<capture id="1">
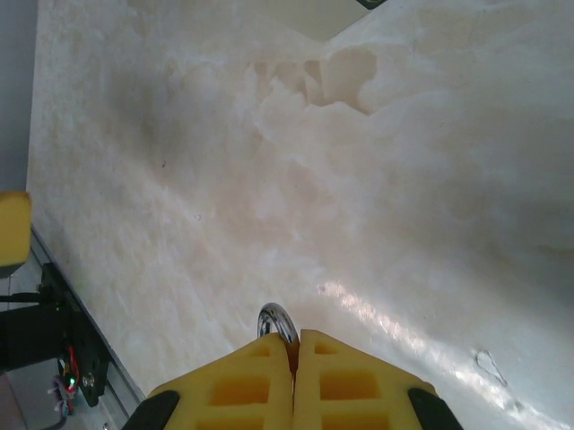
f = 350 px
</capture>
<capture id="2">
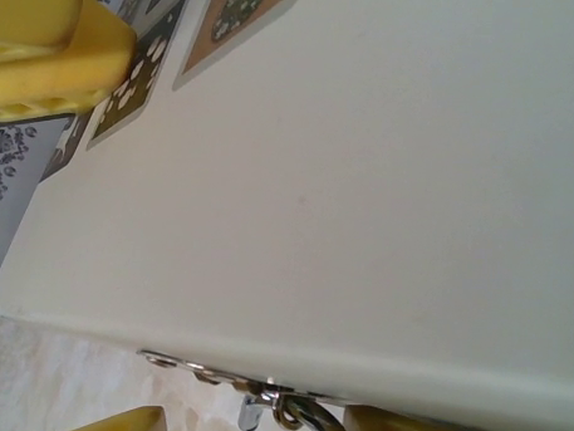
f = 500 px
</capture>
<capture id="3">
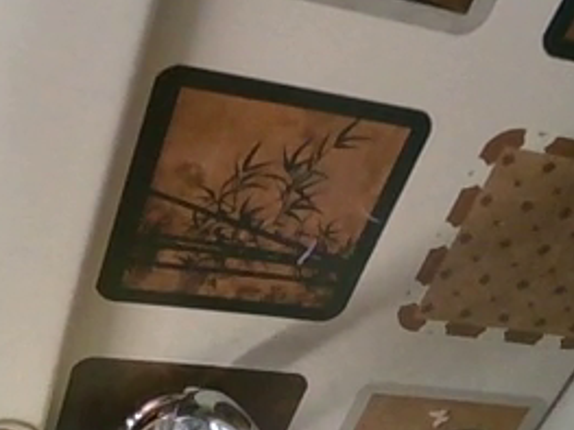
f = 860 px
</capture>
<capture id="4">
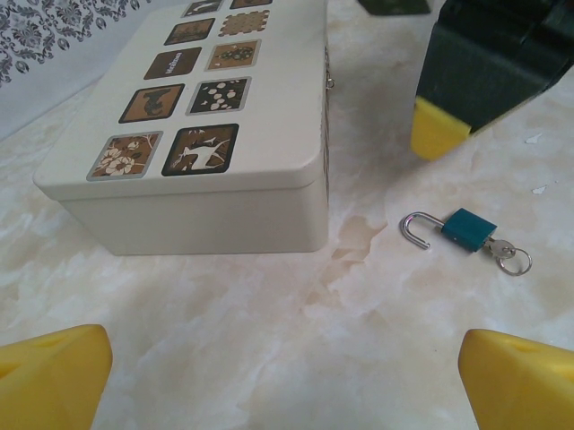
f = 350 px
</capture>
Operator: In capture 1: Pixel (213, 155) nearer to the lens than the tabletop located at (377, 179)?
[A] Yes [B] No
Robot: [B]
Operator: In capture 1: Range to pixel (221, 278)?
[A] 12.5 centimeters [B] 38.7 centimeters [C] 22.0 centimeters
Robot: [C]
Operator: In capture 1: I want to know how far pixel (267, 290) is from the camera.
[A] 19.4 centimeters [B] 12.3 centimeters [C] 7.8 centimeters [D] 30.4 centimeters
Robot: [A]
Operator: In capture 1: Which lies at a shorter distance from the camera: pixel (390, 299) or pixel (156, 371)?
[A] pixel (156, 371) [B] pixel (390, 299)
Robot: [B]
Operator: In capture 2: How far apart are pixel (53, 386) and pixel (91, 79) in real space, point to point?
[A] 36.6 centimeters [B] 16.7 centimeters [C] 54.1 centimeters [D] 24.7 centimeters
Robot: [D]
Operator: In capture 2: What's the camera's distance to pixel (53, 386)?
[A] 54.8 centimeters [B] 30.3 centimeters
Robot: [B]
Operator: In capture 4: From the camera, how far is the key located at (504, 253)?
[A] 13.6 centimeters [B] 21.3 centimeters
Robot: [B]
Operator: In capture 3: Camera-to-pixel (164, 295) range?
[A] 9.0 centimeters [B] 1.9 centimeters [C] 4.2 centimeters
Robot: [A]
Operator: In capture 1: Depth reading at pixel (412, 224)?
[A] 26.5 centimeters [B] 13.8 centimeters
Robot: [B]
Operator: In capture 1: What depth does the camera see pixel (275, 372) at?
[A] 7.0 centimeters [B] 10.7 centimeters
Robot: [A]
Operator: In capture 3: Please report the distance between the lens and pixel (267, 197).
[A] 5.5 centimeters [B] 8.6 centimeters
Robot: [B]
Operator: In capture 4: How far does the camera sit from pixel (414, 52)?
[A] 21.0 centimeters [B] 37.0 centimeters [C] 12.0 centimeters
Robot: [B]
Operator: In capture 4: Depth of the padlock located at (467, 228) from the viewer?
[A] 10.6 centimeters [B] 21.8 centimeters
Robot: [B]
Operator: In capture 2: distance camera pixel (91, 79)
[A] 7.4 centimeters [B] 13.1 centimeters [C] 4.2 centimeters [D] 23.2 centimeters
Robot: [B]
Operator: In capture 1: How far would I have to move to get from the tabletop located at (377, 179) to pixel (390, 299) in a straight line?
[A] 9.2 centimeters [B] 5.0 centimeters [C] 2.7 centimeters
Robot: [B]
